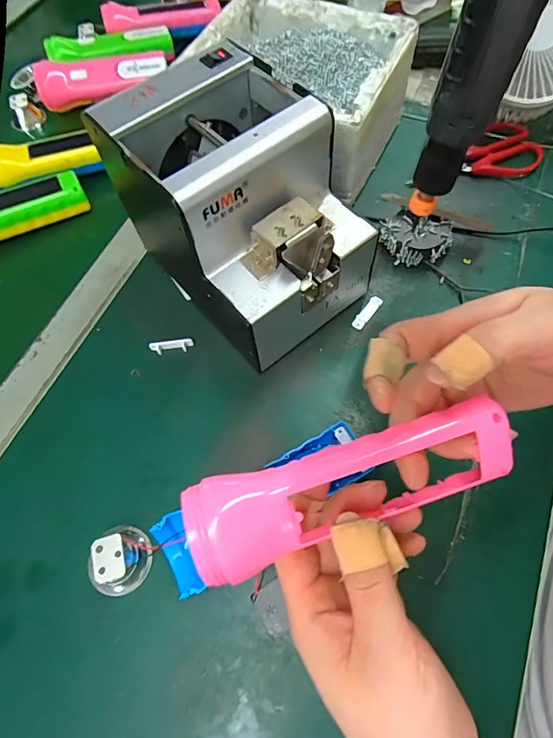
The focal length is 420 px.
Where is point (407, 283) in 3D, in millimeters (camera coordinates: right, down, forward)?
(120, -78, 390)

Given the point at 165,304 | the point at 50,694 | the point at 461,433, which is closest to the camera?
the point at 461,433

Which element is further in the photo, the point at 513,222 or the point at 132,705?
the point at 513,222

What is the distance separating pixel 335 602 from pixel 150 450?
190 millimetres

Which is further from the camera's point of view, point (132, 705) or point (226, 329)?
point (226, 329)

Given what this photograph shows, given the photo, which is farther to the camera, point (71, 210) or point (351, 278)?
point (71, 210)

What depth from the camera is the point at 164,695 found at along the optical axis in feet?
0.870

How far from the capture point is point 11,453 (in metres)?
0.336

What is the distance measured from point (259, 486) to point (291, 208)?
194 mm

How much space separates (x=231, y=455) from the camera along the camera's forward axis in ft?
1.073

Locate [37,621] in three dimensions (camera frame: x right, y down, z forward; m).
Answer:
(-0.158, 0.167, 0.281)

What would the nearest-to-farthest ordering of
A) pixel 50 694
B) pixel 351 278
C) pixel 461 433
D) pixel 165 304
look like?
pixel 461 433
pixel 50 694
pixel 351 278
pixel 165 304

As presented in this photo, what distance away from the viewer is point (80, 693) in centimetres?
26.3

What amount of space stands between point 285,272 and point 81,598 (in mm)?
263

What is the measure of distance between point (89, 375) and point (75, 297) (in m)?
0.086

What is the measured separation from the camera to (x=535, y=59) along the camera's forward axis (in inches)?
15.52

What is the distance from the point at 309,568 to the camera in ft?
0.686

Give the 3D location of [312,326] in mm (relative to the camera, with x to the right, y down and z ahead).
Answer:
(31, -37, 372)

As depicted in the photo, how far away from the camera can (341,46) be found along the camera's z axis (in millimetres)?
388

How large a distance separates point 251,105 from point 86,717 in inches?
16.94

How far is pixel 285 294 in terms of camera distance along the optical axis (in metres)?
0.295

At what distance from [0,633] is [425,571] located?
0.293 m

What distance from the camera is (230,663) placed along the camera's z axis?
10.65 inches
